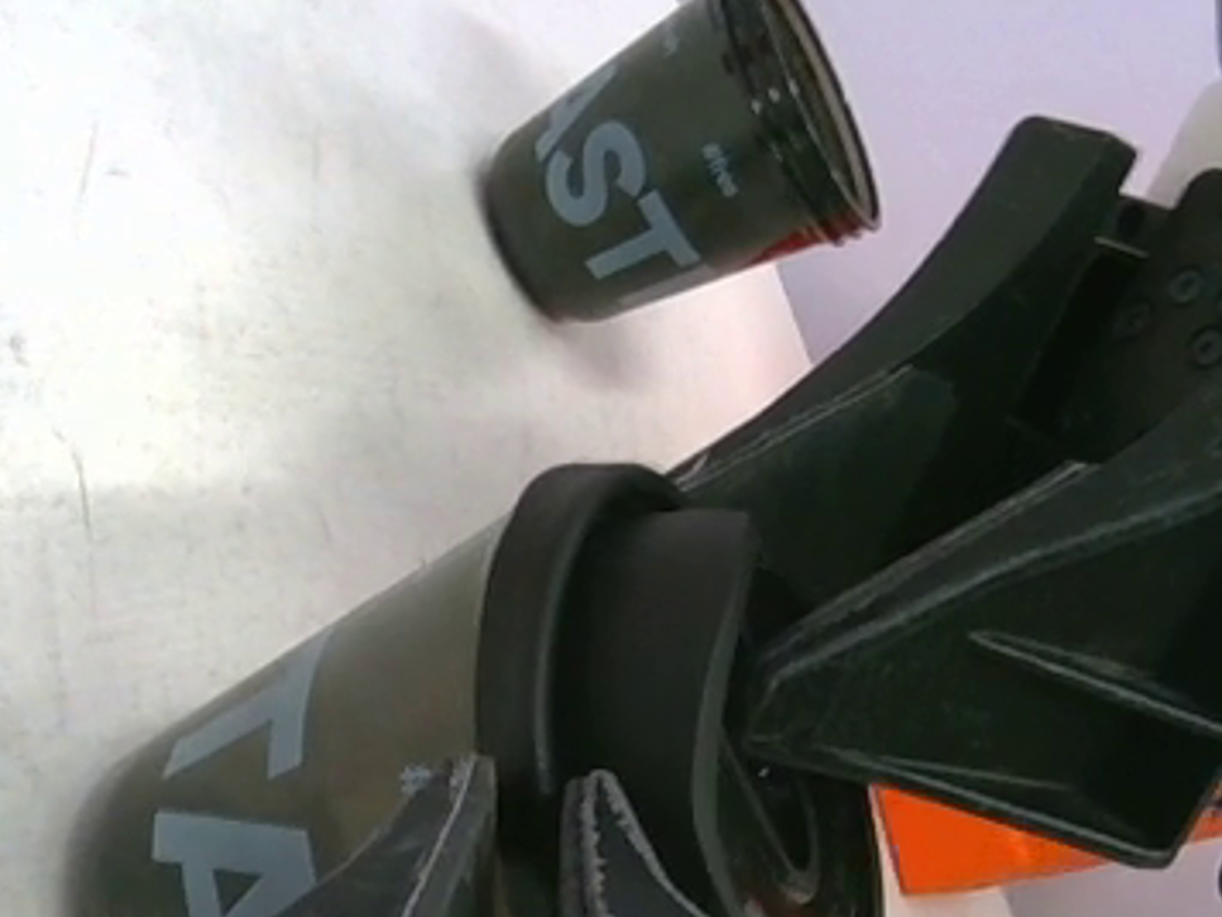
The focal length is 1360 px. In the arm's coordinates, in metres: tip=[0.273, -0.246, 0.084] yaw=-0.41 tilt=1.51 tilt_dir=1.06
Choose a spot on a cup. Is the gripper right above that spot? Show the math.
Cup: at (701, 159)
Where the gripper would land: (493, 802)
Error right in the image: about 0.119 m
Error up in the image: about 0.257 m
Image right, in the arm's axes = (cos(yaw), sin(yaw)) = (cos(-0.41), sin(-0.41)) = (0.917, -0.399)
Image up, in the arm's axes = (-sin(yaw), cos(yaw)) = (0.399, 0.917)
Move = error right * image right + error up * image up = 0.119 * (0.917, -0.399) + 0.257 * (0.399, 0.917) = (0.212, 0.188) m
Goal = tip + move = (0.273, -0.246) + (0.212, 0.188) = (0.485, -0.058) m
Length of the move = sqrt(0.212^2 + 0.188^2) = 0.283 m
Lined up (within 0.02 m)? 0.283 >= 0.02, so no
